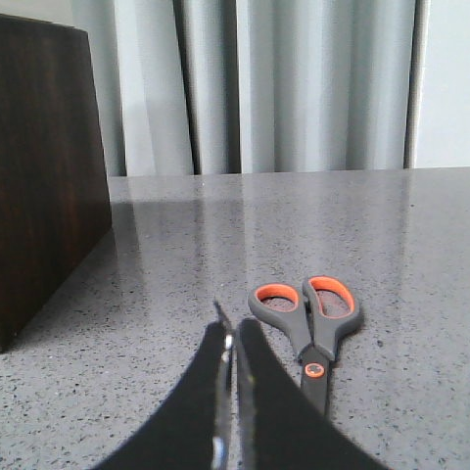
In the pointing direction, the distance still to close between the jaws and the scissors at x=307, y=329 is 16.0 cm.
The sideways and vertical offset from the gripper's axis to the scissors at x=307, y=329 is 4.9 cm to the right and 9.7 cm down.
